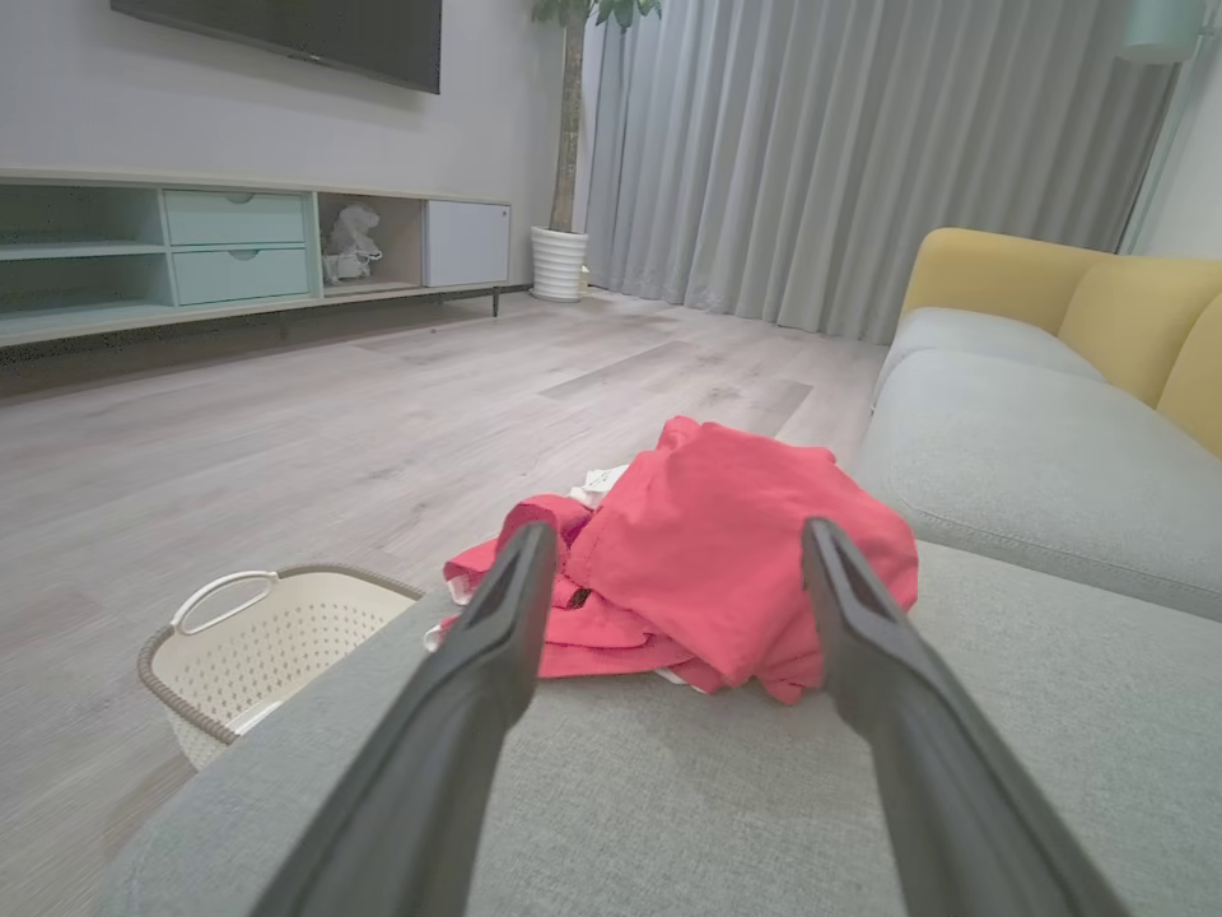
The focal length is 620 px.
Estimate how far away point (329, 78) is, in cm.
212.3
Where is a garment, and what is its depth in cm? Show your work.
Position in the image: (710, 559)
Endpoints: (571, 675), (831, 456)
Size in the image = √((831 - 571)² + (675 - 456)²) = 340 px
True size ≈ 16.3 cm
Depth = focal length × true size / size in the image = 620 × 16.3 / 340 = 29.7 cm
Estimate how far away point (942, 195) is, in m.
3.33
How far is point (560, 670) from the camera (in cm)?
29.9
